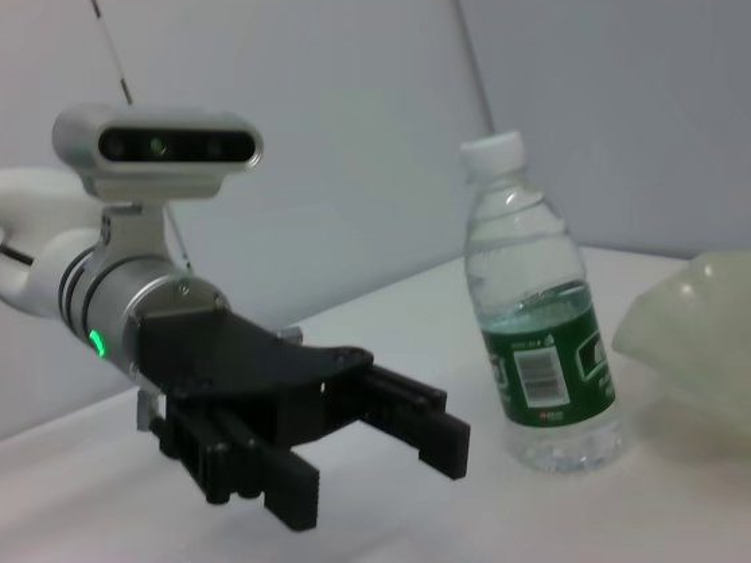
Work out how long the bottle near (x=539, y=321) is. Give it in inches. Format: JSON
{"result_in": 6.8}

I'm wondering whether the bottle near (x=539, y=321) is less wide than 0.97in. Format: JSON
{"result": false}

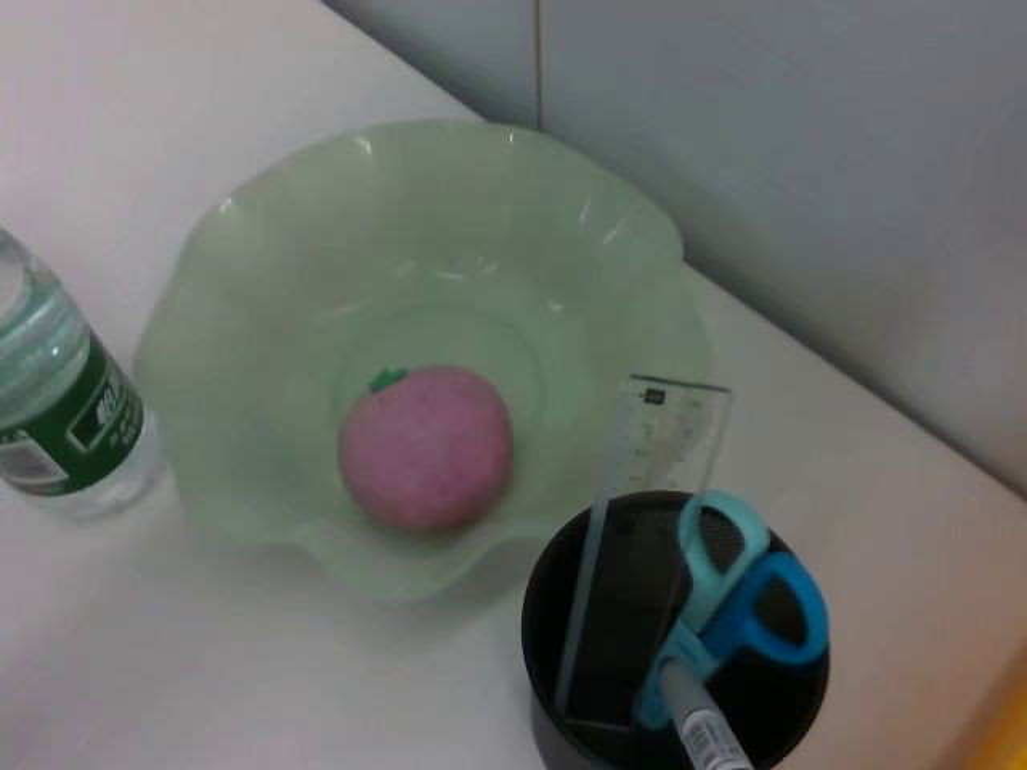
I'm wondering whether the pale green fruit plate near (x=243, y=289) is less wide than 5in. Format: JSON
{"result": false}

